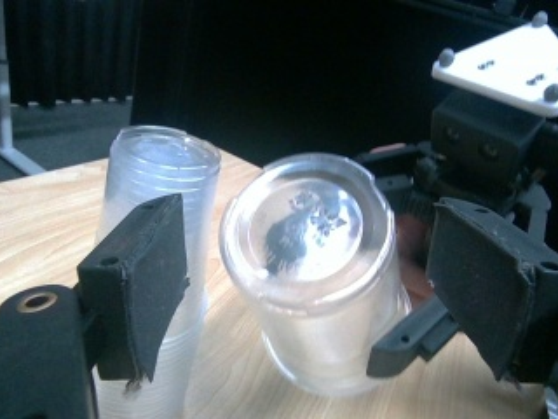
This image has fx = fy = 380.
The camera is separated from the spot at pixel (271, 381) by 0.30 m.
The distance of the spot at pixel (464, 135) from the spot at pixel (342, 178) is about 0.08 m.
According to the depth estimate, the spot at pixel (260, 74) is 1.24 m from the camera.
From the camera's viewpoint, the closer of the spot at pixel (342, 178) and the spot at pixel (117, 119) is the spot at pixel (342, 178).
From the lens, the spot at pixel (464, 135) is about 0.19 m away.
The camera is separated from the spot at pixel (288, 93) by 1.21 m.
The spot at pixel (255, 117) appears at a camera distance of 1.30 m.
